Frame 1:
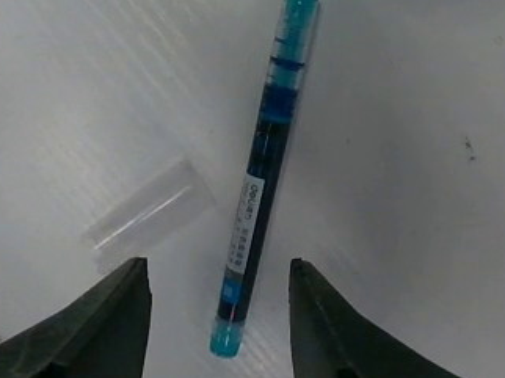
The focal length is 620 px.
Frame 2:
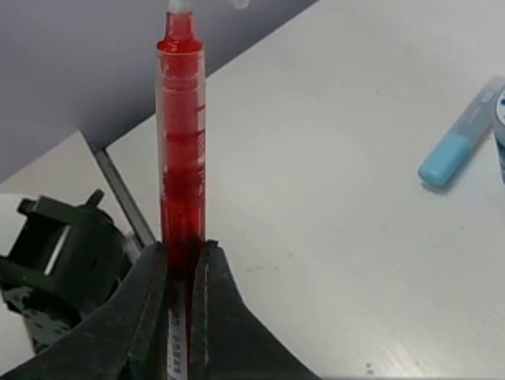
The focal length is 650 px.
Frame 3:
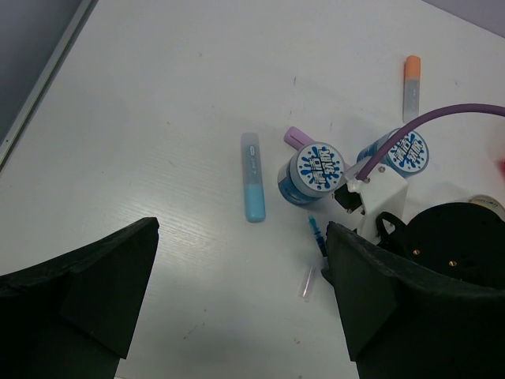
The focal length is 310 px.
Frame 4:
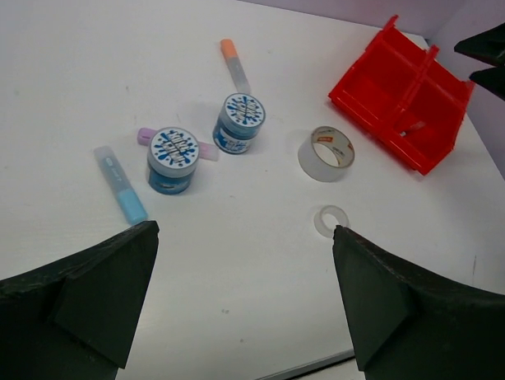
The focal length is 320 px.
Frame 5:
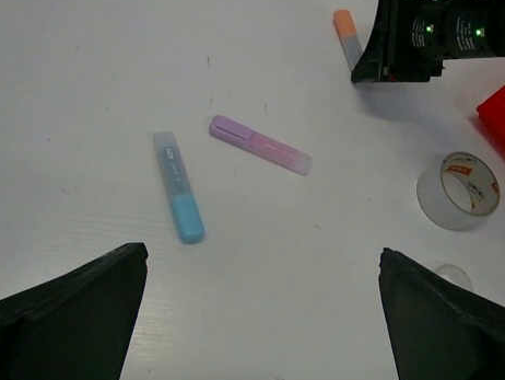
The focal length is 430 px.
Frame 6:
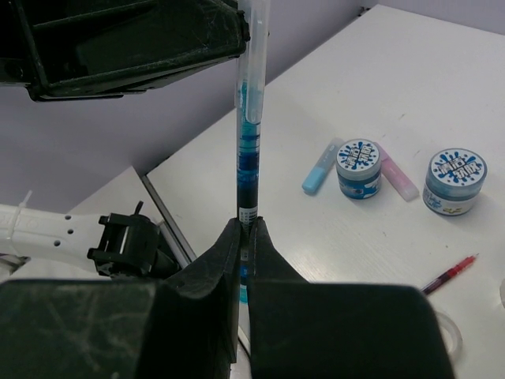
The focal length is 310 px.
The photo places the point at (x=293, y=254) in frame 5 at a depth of 17.4 in.
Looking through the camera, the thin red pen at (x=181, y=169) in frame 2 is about 5.1 in away.
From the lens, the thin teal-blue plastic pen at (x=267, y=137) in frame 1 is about 6.7 in away.
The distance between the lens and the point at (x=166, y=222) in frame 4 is 16.8 in.
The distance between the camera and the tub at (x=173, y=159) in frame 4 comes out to 15.5 in.
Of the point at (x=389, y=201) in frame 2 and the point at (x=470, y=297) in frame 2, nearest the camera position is the point at (x=470, y=297) in frame 2.
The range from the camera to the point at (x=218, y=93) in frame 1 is 6.8 in.
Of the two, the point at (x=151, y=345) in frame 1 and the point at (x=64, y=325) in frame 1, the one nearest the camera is the point at (x=64, y=325) in frame 1.
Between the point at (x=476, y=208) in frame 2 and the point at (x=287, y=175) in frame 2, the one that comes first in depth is the point at (x=476, y=208) in frame 2.
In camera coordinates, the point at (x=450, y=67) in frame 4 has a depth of 34.5 in.
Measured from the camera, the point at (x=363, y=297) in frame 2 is 19.0 in away.
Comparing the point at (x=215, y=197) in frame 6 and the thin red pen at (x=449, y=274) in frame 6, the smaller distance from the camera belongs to the thin red pen at (x=449, y=274) in frame 6.
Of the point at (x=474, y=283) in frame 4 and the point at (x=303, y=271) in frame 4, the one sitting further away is the point at (x=474, y=283) in frame 4.
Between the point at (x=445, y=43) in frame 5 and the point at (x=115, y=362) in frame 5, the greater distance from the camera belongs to the point at (x=445, y=43) in frame 5.
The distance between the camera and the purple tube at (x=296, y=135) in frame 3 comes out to 16.7 in.
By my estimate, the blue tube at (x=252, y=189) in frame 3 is 15.5 in from the camera.
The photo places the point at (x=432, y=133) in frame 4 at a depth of 27.1 in.
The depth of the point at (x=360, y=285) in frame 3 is 4.0 in.
